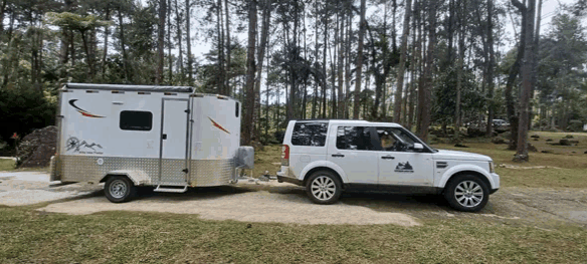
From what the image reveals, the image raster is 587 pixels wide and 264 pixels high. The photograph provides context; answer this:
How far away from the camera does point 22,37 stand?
1796 cm

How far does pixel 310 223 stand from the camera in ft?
15.9

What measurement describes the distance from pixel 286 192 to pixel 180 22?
2094cm

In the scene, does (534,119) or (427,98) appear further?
(534,119)

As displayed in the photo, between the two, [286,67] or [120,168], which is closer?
[120,168]

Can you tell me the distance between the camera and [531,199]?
6.99m

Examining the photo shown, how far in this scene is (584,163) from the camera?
43.8 feet

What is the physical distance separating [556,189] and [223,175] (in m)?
8.80

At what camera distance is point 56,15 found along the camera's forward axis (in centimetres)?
1308

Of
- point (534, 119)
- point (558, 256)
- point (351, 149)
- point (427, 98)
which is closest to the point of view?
point (558, 256)

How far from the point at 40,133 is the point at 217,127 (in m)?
9.88

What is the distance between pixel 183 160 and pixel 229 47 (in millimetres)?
16609

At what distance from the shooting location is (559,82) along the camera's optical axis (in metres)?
16.8

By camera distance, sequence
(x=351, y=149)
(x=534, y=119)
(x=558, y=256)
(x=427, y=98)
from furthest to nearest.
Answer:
(x=534, y=119) → (x=427, y=98) → (x=351, y=149) → (x=558, y=256)

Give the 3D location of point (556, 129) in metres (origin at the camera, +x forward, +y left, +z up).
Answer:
(46.66, -40.42, 0.32)

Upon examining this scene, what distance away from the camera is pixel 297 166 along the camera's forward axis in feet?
21.0

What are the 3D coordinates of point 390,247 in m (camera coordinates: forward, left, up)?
(3.92, -1.23, -1.46)

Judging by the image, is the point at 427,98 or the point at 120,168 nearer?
the point at 120,168

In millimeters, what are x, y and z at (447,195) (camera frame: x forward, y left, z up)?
(5898, -2963, -1214)

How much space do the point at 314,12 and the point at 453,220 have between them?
25.4 metres

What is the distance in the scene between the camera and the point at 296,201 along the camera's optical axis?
6.54 m

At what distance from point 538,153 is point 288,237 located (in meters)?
19.4

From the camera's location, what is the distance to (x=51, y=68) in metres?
15.3
